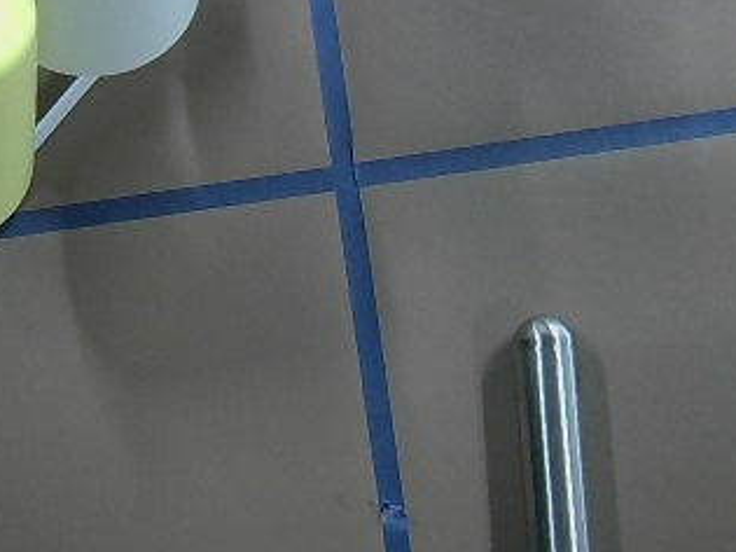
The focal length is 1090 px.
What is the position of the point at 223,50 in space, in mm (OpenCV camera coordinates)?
(-57, -89, 431)

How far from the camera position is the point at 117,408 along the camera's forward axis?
420 millimetres

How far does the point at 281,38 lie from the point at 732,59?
176 mm

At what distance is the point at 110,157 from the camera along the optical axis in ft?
1.399

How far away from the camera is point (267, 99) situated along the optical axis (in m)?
0.431

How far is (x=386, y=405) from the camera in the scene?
16.75 inches

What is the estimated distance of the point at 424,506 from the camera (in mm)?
424

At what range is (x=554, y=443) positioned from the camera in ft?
1.347

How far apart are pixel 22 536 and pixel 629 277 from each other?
259 mm

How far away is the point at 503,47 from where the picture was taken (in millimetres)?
436

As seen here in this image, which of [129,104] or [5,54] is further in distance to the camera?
[129,104]

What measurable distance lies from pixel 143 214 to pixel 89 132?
39 millimetres

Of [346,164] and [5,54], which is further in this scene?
[346,164]

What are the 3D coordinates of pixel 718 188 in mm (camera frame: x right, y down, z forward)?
(136, -34, 436)

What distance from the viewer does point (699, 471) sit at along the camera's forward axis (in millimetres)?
429

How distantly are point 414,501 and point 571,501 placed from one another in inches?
2.33

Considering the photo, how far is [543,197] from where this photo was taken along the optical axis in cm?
43.3

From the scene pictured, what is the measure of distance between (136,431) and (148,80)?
0.456 ft

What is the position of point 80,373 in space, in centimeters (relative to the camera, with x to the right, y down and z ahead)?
(-11.3, 3.8, 42.1)

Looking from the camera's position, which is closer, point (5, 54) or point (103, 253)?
point (5, 54)

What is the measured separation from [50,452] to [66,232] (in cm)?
8.7
